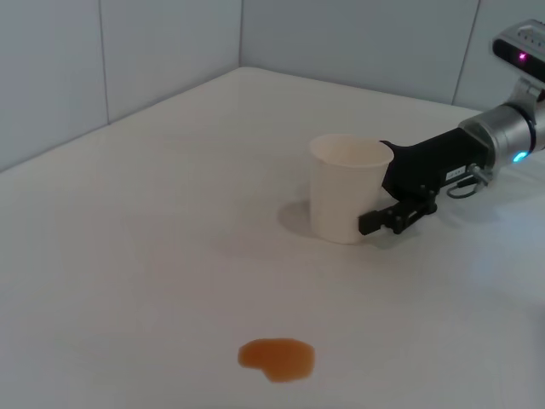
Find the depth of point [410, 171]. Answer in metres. 0.45 metres.
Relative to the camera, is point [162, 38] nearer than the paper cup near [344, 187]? No
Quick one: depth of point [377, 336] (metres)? Somewhere near 0.36 metres.
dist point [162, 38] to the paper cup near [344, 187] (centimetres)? About 40 centimetres.
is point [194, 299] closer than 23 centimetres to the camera No
